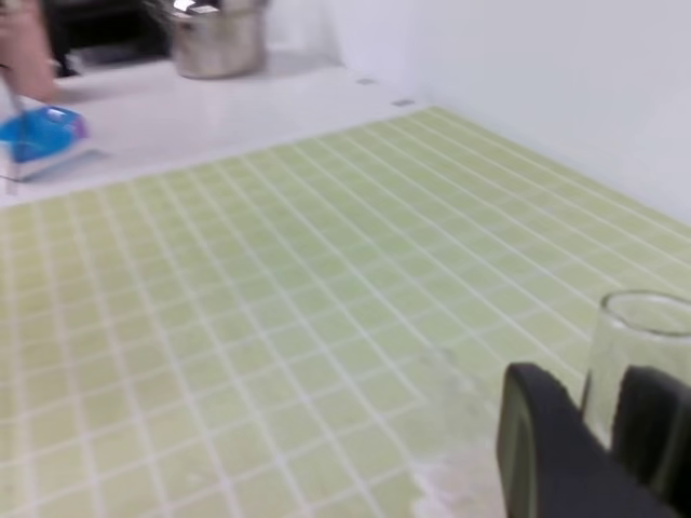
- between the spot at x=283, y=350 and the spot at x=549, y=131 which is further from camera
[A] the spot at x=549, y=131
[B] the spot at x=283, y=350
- [A]
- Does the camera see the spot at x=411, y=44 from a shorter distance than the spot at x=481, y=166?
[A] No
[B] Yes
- [A]
